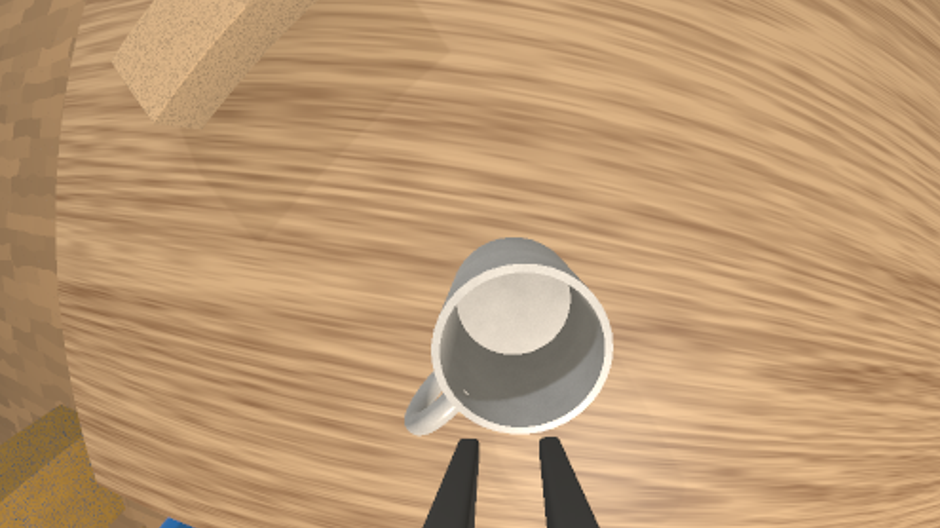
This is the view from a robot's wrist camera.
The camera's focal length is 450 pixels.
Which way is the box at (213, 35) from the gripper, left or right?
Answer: left
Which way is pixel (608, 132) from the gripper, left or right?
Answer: right
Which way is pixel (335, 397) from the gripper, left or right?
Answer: left
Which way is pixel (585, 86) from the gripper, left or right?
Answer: right
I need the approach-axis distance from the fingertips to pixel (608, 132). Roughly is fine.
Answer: 9 cm
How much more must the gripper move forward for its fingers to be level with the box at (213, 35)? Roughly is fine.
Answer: 4 cm
